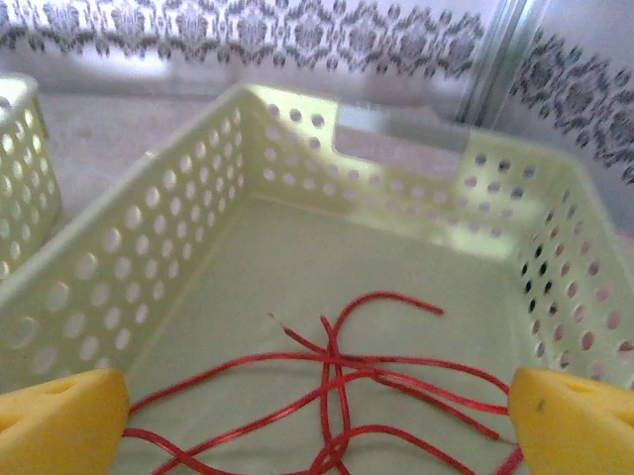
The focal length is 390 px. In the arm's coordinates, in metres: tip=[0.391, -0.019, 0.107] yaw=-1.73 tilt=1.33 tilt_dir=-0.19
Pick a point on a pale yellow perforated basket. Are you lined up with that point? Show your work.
Pale yellow perforated basket: at (243, 220)
Going straight down, the gripper lands: below the image
Offset right in the image ≈ -0.043 m
Offset up in the image ≈ 0.166 m
Image right, in the arm's axes = (cos(yaw), sin(yaw)) = (cos(-1.73), sin(-1.73)) = (-0.159, -0.987)
Image up, in the arm's axes = (-sin(yaw), cos(yaw)) = (0.987, -0.159)
Move = offset right × image right + offset up × image up = -0.043 × (-0.159, -0.987) + 0.166 × (0.987, -0.159) = (0.171, 0.016) m
Target = tip + move = (0.391, -0.019) + (0.171, 0.016) = (0.562, -0.003) m
Length of the move = √(0.171² + 0.016²) = 0.172 m
Lined up (within 0.02 m)? 0.172 ≥ 0.02, so no
